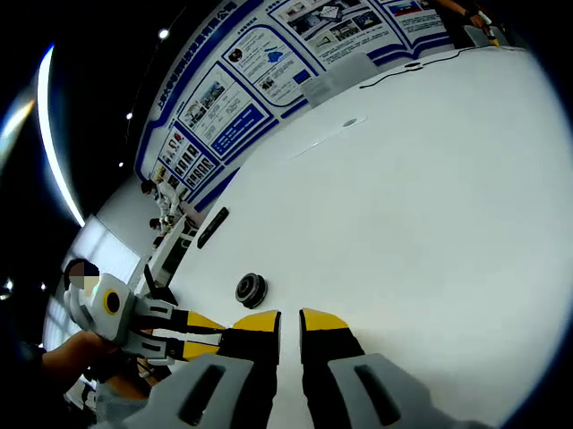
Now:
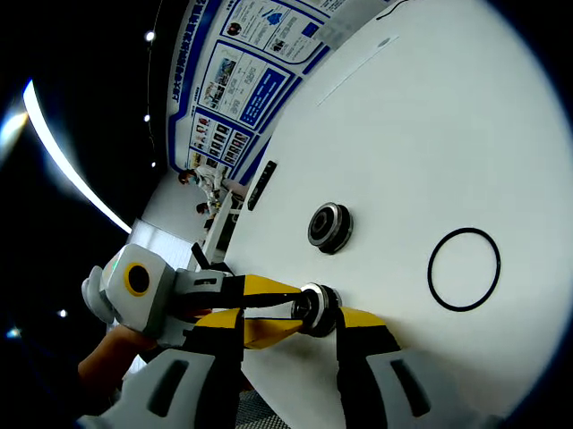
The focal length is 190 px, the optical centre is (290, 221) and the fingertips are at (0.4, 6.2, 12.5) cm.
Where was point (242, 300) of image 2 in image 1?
[185, 328]
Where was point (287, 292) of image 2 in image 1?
[216, 328]
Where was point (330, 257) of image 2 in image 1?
[249, 310]
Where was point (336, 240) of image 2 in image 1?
[252, 301]
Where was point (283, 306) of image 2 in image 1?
[213, 336]
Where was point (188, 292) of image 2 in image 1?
[145, 315]
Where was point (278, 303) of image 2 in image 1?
[210, 333]
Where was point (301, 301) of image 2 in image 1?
[225, 335]
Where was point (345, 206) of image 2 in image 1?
[263, 278]
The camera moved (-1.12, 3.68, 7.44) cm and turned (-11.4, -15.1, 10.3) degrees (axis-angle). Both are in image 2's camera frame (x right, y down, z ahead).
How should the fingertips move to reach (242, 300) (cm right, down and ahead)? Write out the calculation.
Match in image 1: (185, 328)
Lens distortion: too large to triangulate
Depth ≈ 14.0 cm
Right of the camera ≈ -3.9 cm
Down from the camera ≈ 6.4 cm
From the fingertips = (right, down, depth) - fingertips = (-3.9, 6.4, 14.0) - (0.4, 6.2, 12.5) = (-4.3, 0.2, 1.5) cm
Between the fingers? maybe
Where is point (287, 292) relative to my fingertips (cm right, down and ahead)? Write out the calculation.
Match in image 1: (216, 328)
Lens distortion: too large to triangulate
Depth ≈ 13.8 cm
Right of the camera ≈ -0.2 cm
Down from the camera ≈ 5.5 cm
From the fingertips = (right, down, depth) - fingertips = (-0.2, 5.5, 13.8) - (0.4, 6.2, 12.5) = (-0.6, -0.7, 1.3) cm
Between the fingers? maybe
